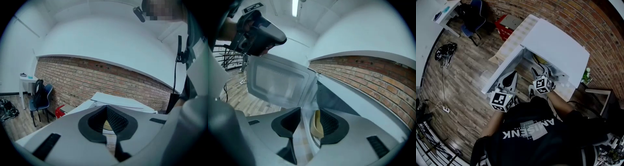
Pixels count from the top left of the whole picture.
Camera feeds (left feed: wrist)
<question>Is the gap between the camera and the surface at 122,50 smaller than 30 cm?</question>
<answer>No</answer>
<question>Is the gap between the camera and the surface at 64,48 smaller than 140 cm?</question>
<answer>Yes</answer>
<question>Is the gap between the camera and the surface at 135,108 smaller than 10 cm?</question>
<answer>No</answer>
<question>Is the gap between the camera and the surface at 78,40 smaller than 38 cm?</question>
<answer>No</answer>
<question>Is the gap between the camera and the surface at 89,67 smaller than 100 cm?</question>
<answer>Yes</answer>
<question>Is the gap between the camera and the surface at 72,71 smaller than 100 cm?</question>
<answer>Yes</answer>
